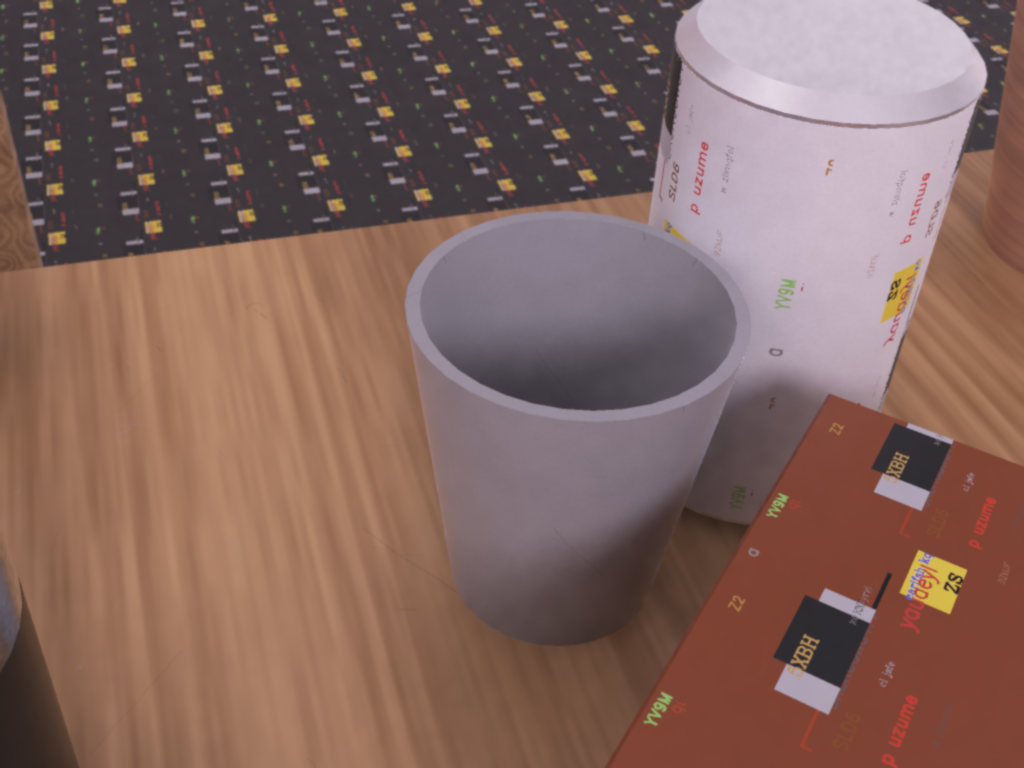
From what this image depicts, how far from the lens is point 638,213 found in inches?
17.05

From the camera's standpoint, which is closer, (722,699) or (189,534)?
(722,699)

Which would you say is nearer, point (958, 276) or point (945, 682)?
point (945, 682)

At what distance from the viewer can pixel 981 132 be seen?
7.903ft

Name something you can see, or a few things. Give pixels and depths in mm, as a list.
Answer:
- cup (553,477): 243 mm

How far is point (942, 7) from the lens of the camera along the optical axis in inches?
112.35

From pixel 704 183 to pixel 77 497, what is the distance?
0.176 meters

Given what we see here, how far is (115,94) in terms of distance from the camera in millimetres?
2363

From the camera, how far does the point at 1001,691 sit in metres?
0.203

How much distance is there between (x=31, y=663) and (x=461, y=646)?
11.7 cm

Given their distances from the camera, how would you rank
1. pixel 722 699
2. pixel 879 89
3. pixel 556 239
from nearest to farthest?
pixel 722 699 → pixel 879 89 → pixel 556 239

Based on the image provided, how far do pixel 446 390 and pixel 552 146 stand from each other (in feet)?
6.883

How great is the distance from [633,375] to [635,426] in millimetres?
65

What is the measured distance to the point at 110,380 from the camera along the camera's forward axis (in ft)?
1.161

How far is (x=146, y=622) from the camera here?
29.0 centimetres

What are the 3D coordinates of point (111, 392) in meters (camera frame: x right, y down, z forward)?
(-0.112, 0.002, 0.350)

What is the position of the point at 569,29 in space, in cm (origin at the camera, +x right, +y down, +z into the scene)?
(12.3, -75.9, 267.3)

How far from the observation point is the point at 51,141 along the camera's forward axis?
7.290 ft
